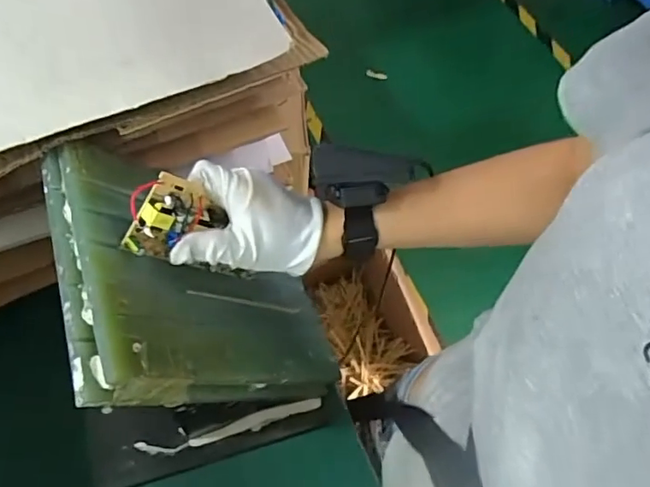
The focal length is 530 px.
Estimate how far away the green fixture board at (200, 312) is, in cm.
40.9
